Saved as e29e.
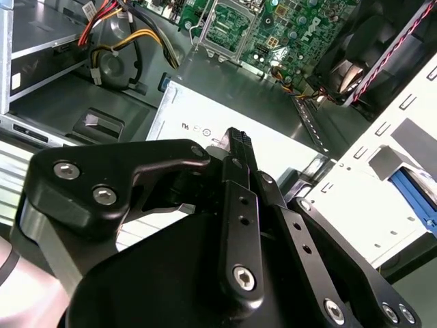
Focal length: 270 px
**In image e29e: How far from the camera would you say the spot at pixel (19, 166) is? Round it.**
17 inches

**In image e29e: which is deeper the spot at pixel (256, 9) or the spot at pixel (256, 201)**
the spot at pixel (256, 9)

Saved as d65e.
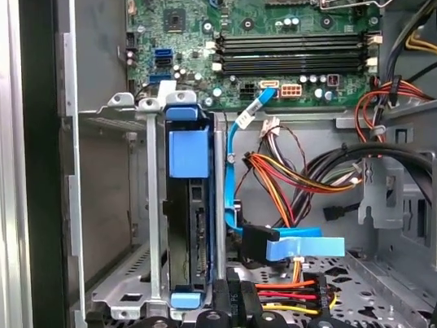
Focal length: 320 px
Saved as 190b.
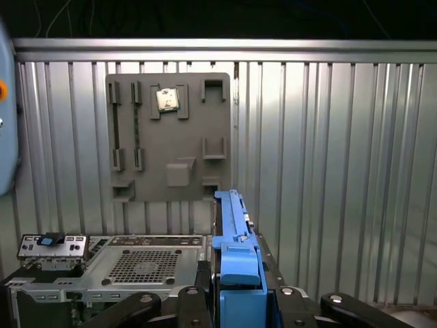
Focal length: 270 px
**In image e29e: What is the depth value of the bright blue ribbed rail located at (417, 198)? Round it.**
13 inches

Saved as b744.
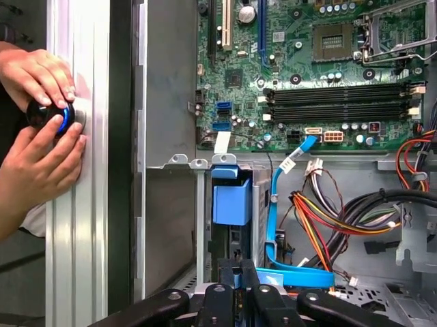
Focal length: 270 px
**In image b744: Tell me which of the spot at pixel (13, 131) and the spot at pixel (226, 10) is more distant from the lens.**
the spot at pixel (13, 131)

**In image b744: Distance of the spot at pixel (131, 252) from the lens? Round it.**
7 inches

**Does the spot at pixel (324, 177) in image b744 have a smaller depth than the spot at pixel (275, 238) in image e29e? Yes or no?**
no

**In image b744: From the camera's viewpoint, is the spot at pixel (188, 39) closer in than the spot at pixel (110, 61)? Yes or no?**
no

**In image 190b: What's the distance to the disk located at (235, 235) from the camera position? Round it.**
6 inches

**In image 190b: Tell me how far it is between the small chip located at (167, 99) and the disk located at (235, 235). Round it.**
13 inches

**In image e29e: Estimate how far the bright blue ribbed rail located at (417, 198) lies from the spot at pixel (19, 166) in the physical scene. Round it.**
23 inches

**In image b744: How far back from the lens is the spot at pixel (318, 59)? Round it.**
12 inches

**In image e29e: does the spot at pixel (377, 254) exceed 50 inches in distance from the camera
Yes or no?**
no

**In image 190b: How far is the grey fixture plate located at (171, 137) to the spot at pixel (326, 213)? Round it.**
12 inches

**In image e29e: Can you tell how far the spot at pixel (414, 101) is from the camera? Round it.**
7 inches

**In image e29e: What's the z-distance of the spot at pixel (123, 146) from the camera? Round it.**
4 inches

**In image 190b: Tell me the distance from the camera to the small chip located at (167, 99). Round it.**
17 inches

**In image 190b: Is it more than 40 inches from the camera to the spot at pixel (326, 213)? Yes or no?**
no

